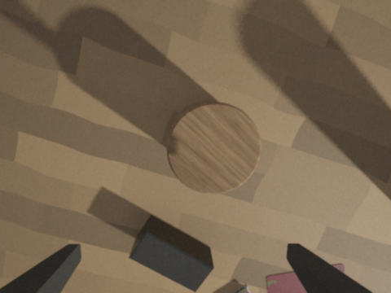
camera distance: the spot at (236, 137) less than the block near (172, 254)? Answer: Yes.
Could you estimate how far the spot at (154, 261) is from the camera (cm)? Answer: Approximately 20.0 centimetres.
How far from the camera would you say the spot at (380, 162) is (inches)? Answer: Approximately 8.9 inches.
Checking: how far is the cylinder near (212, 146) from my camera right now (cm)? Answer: Approximately 14.7 centimetres.
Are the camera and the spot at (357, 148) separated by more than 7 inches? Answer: Yes.
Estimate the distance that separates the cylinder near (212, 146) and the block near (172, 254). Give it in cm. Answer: Approximately 11.5 centimetres.
